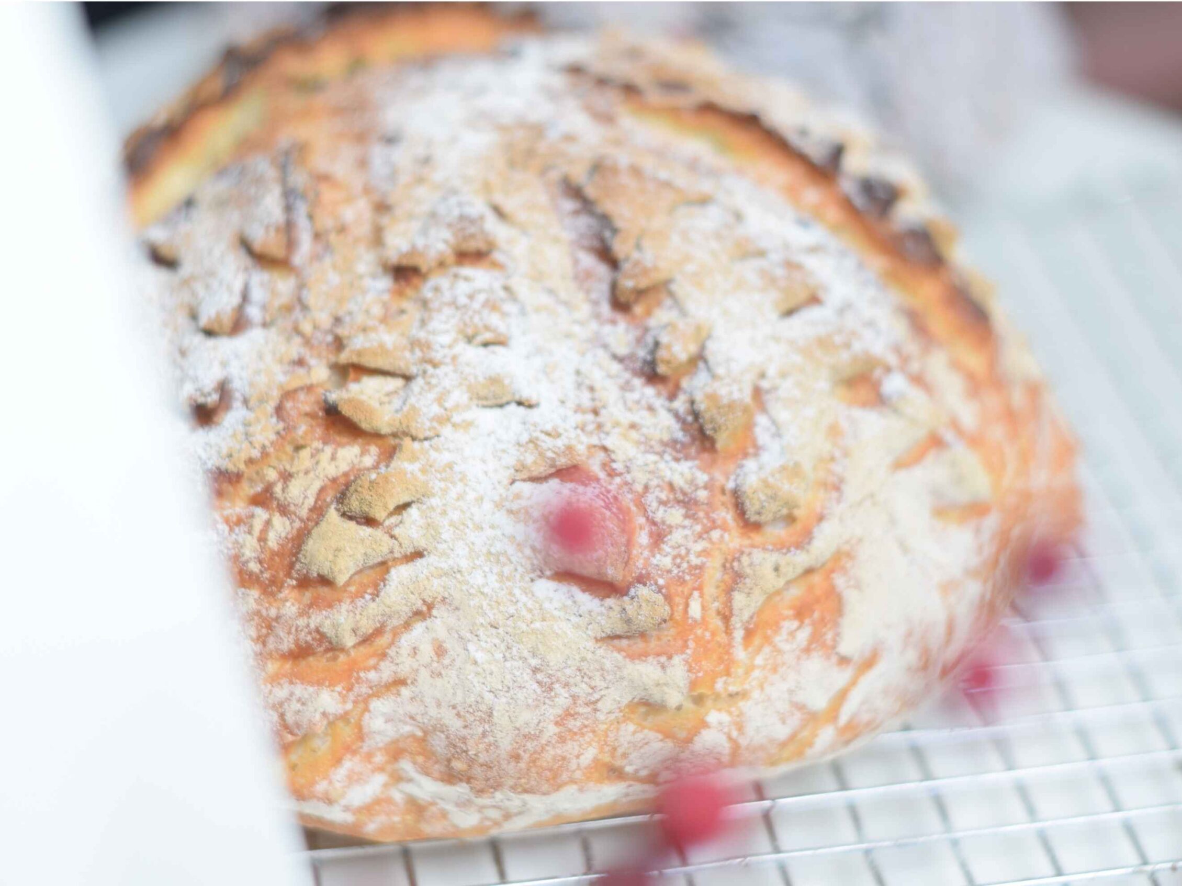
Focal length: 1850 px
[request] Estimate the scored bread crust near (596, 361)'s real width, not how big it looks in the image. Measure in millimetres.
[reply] Maybe 185 mm.
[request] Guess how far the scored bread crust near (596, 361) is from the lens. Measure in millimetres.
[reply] The scored bread crust near (596, 361) sits about 354 mm away.
